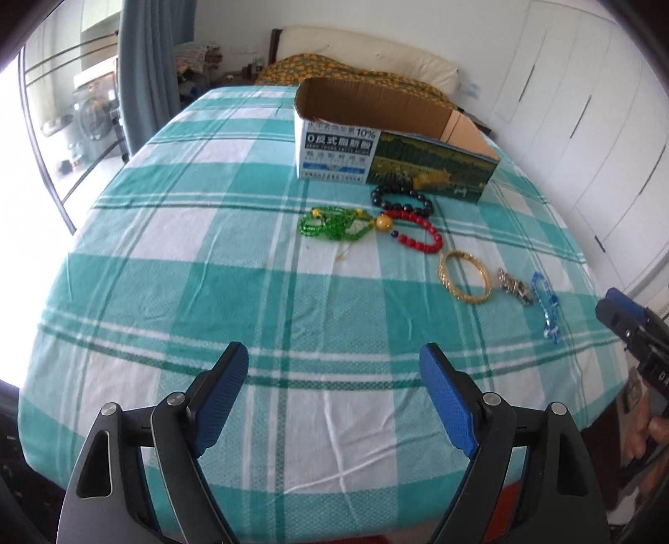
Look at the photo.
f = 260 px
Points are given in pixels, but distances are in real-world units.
Report the point-to-point distance between the point at [274, 101] and the point at [218, 377]. Reply in plain English. Best guess: 60.5cm.
farther from camera: the point at [460, 352] or the point at [215, 447]? Reply in plain English. The point at [460, 352], by depth.
The point at [131, 363] to the point at [215, 447], how far? Reply in plain English. Straight line: 9.1cm.
Distance of the point at [218, 377] from the lens? Reply in plain English. Roughly 8.4cm.
How far off is the point at [475, 413] from whoever took this picture? Reply in plain English. That's 6.4cm.
How far is the point at [404, 137] from me, looking through this camera? Reply in plain English. Its depth is about 25.7cm.
